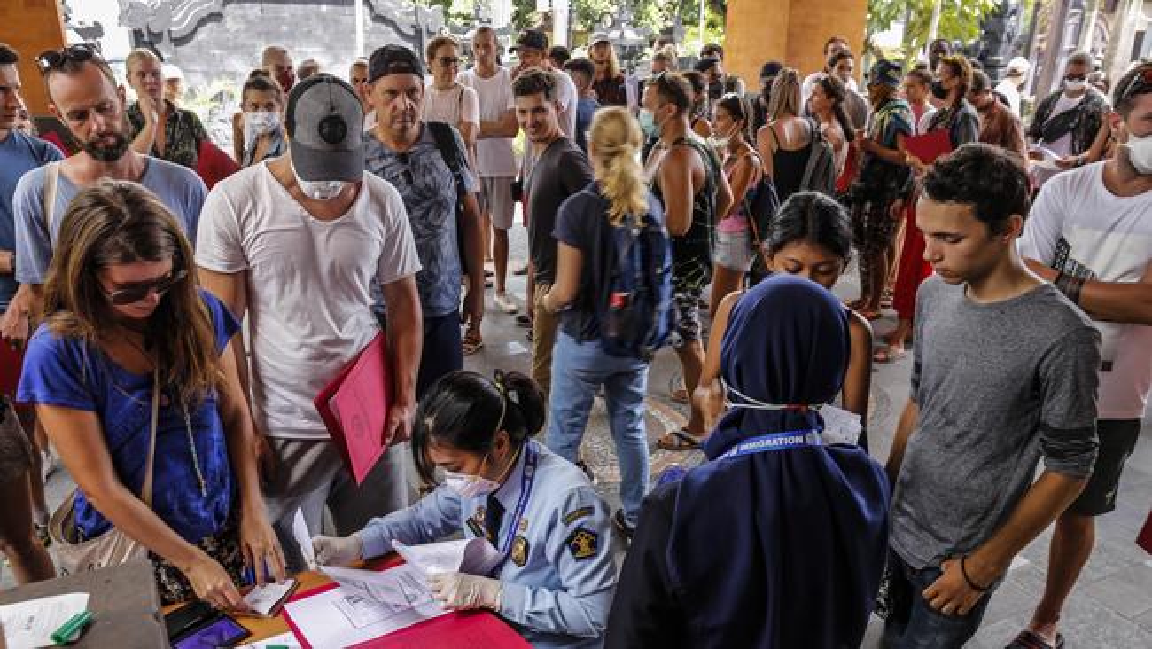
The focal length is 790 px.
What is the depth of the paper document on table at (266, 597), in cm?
188.6
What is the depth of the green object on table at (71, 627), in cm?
127.7
